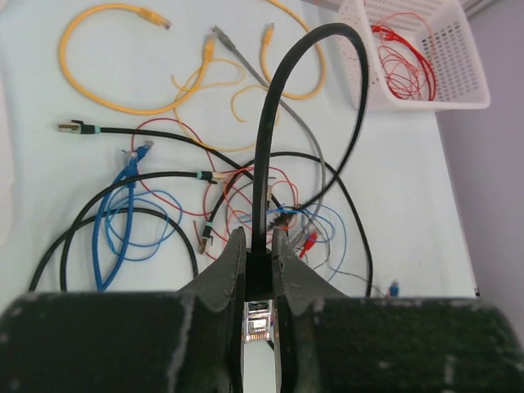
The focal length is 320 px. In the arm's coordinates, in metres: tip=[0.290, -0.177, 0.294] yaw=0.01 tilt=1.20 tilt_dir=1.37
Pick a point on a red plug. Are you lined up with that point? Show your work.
Red plug: pixel (312, 239)
Spot straight below the gripper: (153, 267)
Error right in the image ≈ 0.237 m
Error up in the image ≈ 0.048 m
Image right, in the arm's axes = (cos(yaw), sin(yaw)) = (cos(0.01), sin(0.01)) = (1.000, 0.010)
Image up, in the arm's axes = (-sin(yaw), cos(yaw)) = (-0.010, 1.000)
Move = error right × image right + error up × image up = 0.237 × (1.000, 0.010) + 0.048 × (-0.010, 1.000) = (0.237, 0.050) m
Target = tip + move = (0.290, -0.177) + (0.237, 0.050) = (0.527, -0.127) m
Length of the move = √(0.237² + 0.050²) = 0.242 m
Lined up (within 0.02 m)? 0.242 ≥ 0.02, so no
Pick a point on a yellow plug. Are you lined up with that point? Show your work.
Yellow plug: pixel (150, 15)
Spot straight below the gripper: (153, 267)
Error right in the image ≈ -0.036 m
Error up in the image ≈ 0.343 m
Image right, in the arm's axes = (cos(yaw), sin(yaw)) = (cos(0.01), sin(0.01)) = (1.000, 0.010)
Image up, in the arm's axes = (-sin(yaw), cos(yaw)) = (-0.010, 1.000)
Move = error right × image right + error up × image up = -0.036 × (1.000, 0.010) + 0.343 × (-0.010, 1.000) = (-0.039, 0.343) m
Target = tip + move = (0.290, -0.177) + (-0.039, 0.343) = (0.251, 0.166) m
Length of the move = √((-0.039)² + 0.343²) = 0.345 m
Lined up (within 0.02 m)? 0.345 ≥ 0.02, so no
